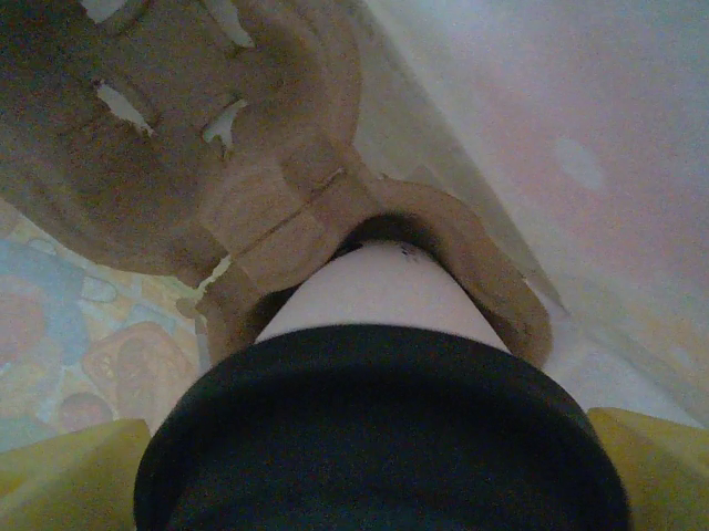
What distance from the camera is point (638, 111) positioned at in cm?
19.4

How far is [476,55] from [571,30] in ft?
0.130

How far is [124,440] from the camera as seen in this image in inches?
3.31

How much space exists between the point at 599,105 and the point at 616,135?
0.70 inches

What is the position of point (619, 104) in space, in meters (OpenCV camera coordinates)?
(0.118, -0.073, 0.192)

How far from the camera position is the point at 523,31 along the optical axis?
17.6 centimetres

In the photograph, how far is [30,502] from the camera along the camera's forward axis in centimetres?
6.2

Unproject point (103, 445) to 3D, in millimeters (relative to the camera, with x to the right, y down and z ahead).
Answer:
(-47, 33, 78)

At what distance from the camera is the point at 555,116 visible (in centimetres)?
19.4

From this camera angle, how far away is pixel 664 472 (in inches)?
2.70

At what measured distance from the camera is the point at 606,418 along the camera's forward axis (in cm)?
8.5

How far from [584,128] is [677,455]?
0.168m

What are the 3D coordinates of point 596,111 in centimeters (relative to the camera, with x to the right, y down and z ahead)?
(10.8, -7.0, 19.3)

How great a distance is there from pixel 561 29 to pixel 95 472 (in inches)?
8.38

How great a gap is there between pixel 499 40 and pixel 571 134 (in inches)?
2.20

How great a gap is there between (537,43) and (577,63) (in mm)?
21

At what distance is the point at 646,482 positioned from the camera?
7.3cm

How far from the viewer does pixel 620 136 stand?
20.0 centimetres
